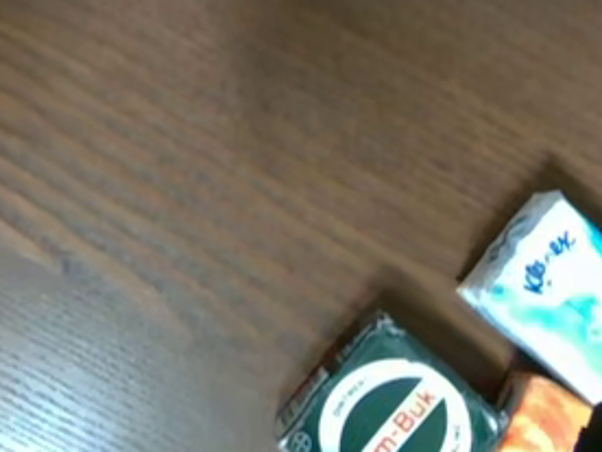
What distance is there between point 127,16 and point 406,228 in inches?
5.65

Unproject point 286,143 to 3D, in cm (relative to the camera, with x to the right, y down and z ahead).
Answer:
(-0.6, -3.4, 29.0)

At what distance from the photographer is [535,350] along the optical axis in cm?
27.6

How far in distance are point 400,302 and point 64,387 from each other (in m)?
0.141

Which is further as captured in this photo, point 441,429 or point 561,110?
point 561,110

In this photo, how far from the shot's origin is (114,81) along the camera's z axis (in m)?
0.281

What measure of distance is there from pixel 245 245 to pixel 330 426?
3.03 inches

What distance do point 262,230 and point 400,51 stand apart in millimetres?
93

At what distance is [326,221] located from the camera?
292mm

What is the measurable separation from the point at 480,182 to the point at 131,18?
0.519 feet

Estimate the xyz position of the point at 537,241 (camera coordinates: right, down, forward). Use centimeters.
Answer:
(8.7, 0.5, 27.4)

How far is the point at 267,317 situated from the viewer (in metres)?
0.291

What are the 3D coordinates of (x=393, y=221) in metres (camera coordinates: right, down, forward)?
(0.037, -0.002, 0.296)

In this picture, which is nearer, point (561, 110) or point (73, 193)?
point (73, 193)

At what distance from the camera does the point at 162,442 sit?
287mm

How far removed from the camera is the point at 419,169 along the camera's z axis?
296 millimetres

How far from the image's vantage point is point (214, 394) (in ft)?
0.948

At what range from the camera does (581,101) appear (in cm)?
30.3

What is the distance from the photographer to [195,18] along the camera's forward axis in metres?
0.284

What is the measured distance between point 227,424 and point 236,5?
17.1 centimetres
